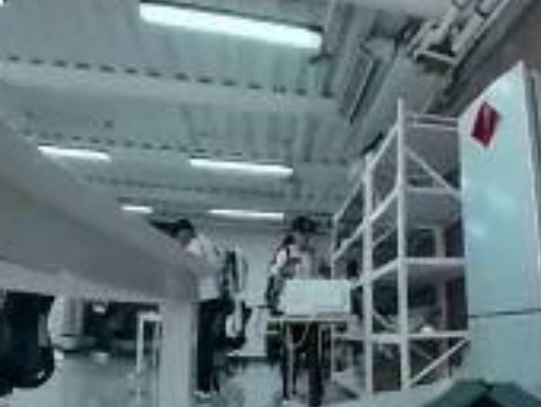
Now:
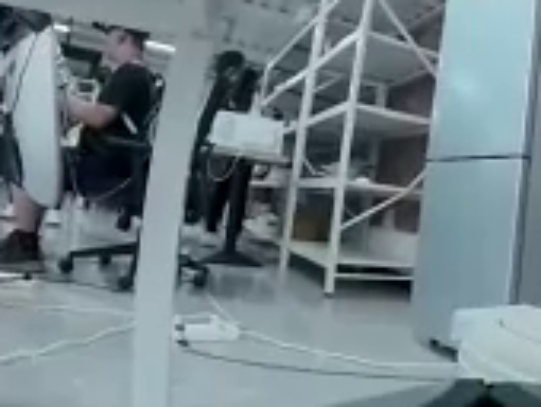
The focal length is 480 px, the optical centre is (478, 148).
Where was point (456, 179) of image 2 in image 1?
[492, 335]
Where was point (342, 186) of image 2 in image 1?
[405, 340]
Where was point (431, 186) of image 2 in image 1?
[475, 340]
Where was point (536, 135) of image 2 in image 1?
out of view
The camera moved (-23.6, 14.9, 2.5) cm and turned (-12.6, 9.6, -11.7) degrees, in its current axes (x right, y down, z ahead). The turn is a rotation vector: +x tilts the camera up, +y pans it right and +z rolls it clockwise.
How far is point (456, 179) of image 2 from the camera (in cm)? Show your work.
Match in image 1: (492, 335)
Lens distortion: too large to triangulate
Estimated depth ≈ 160.5 cm
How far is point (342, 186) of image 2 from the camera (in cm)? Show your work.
Match in image 1: (405, 340)
Lens distortion: too large to triangulate
Estimated depth ≈ 236.8 cm
